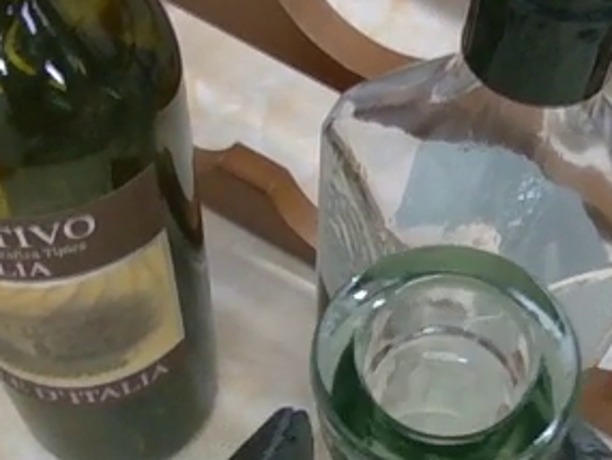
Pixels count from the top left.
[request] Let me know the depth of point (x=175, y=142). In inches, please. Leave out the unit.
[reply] 9.4
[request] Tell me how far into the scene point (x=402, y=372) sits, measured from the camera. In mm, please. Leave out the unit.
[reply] 125
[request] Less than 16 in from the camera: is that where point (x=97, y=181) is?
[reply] Yes.
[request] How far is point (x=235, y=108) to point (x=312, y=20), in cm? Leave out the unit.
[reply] 16.7
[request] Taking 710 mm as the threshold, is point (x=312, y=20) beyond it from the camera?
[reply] No.
